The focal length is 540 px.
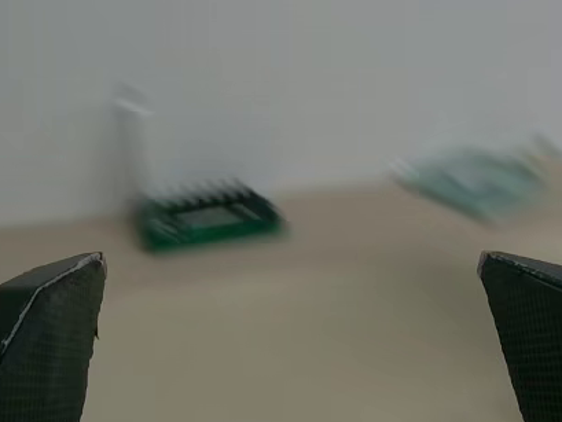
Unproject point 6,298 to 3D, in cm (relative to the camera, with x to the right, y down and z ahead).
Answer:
(-3.7, 1.2, 7.1)

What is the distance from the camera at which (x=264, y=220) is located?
604 mm

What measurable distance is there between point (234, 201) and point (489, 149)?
398mm

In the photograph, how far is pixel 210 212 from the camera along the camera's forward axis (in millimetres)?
616

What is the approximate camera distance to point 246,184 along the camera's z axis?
0.710 meters

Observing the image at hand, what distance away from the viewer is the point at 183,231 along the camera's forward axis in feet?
1.886

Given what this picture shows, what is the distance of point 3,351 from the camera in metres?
0.062

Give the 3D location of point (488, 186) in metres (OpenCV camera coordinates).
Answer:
(0.260, -0.031, 0.703)

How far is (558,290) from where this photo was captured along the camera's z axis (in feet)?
0.262

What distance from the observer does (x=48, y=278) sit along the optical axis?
0.255ft

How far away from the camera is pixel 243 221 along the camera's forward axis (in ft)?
1.957

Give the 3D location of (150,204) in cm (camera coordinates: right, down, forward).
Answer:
(-15.2, -0.7, 62.6)

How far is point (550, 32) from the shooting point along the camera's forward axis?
78.9cm
